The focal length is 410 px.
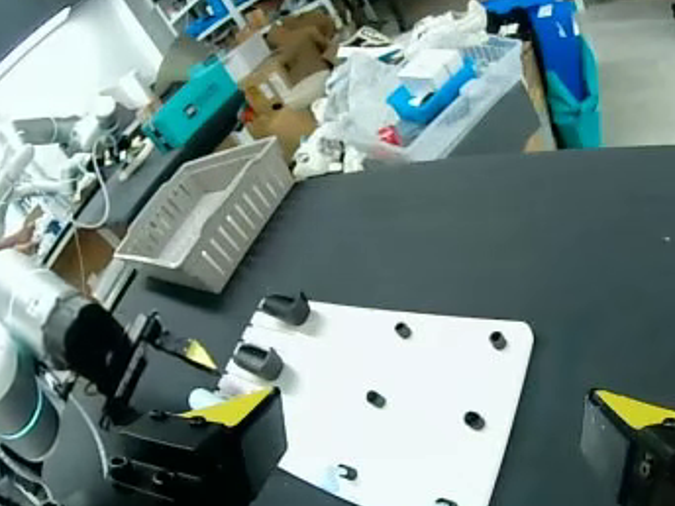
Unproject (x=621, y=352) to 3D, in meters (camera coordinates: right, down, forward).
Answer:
(0.180, 0.068, 0.218)

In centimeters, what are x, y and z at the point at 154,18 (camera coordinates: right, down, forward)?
(-243.1, -276.9, 416.4)

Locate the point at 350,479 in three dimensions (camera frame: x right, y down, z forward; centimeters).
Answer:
(0.2, 16.1, 26.6)

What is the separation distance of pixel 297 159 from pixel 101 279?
8.190 feet

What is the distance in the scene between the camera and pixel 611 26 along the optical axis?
1832 mm

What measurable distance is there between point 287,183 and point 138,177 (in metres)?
1.235

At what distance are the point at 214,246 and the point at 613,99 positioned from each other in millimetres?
1755

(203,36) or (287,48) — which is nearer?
(287,48)

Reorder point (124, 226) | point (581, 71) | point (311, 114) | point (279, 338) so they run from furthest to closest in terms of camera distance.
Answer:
point (311, 114) > point (124, 226) > point (581, 71) > point (279, 338)

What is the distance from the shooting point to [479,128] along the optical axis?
711mm

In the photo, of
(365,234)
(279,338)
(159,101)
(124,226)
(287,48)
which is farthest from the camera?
(159,101)

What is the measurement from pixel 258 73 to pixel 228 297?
2.635 meters

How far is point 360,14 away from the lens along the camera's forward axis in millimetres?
3198

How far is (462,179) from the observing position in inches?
16.65

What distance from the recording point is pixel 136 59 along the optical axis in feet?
13.662

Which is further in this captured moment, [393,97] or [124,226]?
[124,226]

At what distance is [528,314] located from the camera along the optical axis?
27.9cm

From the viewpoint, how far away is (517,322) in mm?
271

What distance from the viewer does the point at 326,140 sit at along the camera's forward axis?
1.042 meters

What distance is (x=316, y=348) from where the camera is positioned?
14.58 inches

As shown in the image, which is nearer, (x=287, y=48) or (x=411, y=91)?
(x=411, y=91)

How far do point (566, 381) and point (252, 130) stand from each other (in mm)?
1972

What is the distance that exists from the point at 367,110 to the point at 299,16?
246.5 centimetres
